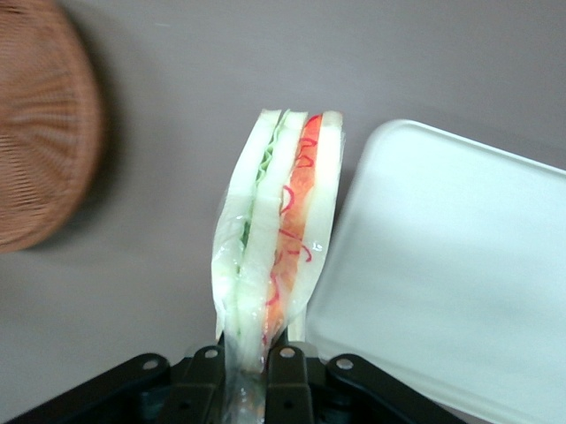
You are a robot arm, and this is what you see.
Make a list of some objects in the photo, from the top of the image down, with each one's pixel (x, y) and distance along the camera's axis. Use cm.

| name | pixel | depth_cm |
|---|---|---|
| brown wicker basket | [50, 120] | 37.1 |
| white plastic tray | [445, 270] | 34.8 |

